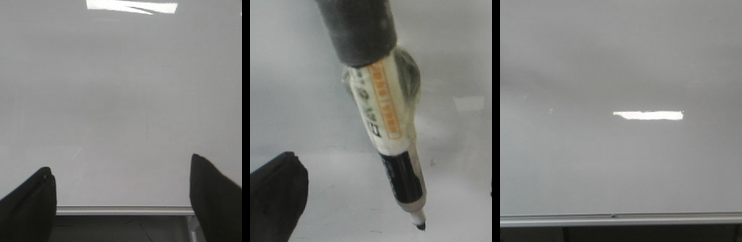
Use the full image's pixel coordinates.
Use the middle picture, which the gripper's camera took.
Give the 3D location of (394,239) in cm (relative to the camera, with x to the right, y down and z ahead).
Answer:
(1.6, 8.2, 21.7)

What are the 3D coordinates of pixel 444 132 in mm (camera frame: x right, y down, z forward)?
(36, 6, 149)

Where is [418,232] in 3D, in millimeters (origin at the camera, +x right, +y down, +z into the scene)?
(33, 76, 212)

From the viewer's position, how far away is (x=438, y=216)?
0.200 meters

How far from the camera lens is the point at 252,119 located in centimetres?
14.3

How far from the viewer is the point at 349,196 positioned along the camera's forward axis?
7.21 inches

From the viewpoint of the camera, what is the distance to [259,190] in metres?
0.088

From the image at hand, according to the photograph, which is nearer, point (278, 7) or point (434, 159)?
point (278, 7)

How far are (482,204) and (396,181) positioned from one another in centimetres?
9.4

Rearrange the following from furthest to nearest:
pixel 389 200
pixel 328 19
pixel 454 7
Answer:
pixel 389 200
pixel 454 7
pixel 328 19

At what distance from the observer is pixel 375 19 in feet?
0.279

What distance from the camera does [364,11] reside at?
0.272ft

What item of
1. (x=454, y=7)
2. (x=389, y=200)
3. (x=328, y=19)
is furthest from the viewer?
(x=389, y=200)

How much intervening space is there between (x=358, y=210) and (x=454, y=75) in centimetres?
10.7

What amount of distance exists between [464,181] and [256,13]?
135 mm

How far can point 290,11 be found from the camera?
0.361 feet

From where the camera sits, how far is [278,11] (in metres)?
0.110

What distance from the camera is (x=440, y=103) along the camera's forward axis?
137 mm

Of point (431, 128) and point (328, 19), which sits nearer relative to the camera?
point (328, 19)

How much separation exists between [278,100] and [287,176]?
44 mm

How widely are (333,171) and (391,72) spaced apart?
3.43 inches

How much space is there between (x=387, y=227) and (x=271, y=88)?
4.88 inches

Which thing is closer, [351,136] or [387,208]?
[351,136]
